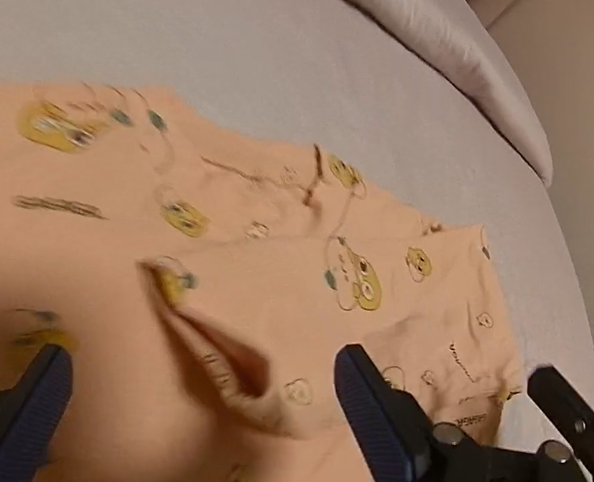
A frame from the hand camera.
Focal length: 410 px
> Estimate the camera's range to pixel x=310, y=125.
Approx. 10.9 inches.
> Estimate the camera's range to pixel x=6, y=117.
Approx. 5.3 inches.
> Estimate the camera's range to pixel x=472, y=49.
Approx. 21.6 inches.
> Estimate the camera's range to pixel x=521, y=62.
Approx. 50.4 inches.
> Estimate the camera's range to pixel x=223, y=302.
Approx. 6.1 inches.
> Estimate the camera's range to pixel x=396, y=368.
Approx. 8.7 inches.
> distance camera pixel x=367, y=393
Approx. 3.5 inches.
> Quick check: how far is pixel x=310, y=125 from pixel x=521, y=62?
Approx. 56.8 inches.
